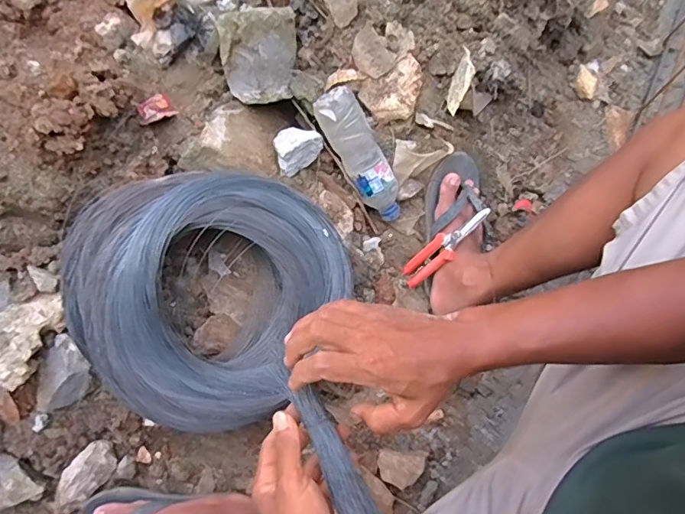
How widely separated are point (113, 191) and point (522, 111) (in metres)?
0.675

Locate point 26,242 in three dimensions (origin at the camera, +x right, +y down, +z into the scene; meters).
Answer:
(-0.459, -0.021, 0.754)

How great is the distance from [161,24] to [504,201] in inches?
24.78

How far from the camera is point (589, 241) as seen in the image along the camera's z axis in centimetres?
63.3

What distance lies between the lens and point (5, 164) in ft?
2.331

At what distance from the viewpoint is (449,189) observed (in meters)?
0.851

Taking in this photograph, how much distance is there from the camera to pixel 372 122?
83.3 cm

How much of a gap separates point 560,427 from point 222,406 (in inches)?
16.19

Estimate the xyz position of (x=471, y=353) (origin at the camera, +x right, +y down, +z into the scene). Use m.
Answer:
(0.109, 0.082, 0.441)

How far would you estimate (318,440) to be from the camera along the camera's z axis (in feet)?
1.532

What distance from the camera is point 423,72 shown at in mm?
810

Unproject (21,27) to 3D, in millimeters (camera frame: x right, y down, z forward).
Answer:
(-469, -335, 757)

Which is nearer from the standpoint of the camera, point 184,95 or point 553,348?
point 553,348

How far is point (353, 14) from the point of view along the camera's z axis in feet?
2.599

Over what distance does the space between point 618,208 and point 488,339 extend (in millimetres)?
278

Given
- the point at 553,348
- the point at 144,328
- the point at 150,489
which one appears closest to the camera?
the point at 553,348

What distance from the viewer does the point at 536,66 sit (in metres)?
0.892

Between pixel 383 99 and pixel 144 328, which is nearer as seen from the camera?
pixel 144 328

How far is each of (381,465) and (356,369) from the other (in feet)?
1.515

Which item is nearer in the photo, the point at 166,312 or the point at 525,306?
the point at 525,306

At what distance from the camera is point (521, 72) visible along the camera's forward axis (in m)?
0.807

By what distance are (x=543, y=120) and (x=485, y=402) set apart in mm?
505

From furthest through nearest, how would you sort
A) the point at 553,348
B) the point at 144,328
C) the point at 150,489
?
the point at 150,489 > the point at 144,328 > the point at 553,348
